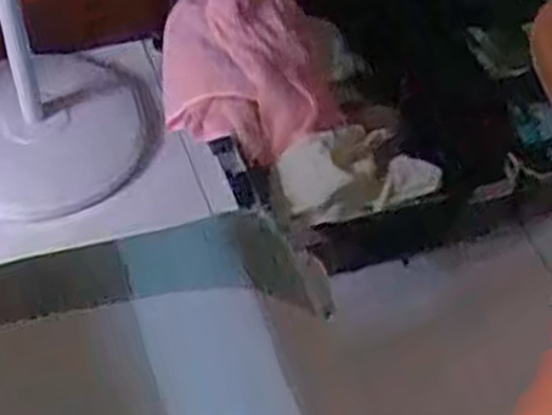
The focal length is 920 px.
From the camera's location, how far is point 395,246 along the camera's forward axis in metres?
1.439

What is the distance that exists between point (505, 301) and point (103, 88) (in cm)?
83.7

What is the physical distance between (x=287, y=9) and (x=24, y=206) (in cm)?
58.4

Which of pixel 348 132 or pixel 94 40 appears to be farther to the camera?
pixel 94 40

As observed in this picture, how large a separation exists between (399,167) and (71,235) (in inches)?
23.30

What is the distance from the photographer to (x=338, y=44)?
5.392 feet

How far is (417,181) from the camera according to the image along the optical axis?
152.0cm

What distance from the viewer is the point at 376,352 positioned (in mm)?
1323

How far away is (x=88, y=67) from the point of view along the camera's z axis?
1.791 meters

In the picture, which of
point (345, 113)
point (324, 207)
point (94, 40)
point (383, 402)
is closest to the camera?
point (383, 402)

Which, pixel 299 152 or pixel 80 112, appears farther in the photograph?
pixel 80 112

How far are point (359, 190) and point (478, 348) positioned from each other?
309 millimetres

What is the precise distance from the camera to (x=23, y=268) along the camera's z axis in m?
0.935

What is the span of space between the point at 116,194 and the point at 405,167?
1.609ft

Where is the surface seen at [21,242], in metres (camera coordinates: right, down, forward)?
(-0.463, 0.064, 1.667)

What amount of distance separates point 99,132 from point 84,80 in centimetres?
10.5

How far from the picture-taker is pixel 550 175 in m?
1.490

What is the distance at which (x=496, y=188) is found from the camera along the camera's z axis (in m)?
1.480

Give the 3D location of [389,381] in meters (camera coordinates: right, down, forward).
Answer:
(0.162, 0.247, 1.318)

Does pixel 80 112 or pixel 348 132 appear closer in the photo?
pixel 348 132

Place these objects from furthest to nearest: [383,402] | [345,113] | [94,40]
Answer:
[94,40] > [345,113] > [383,402]

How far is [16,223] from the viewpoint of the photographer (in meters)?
1.644

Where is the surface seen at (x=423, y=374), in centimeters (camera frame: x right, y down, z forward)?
(21.2, 23.9, 133.2)
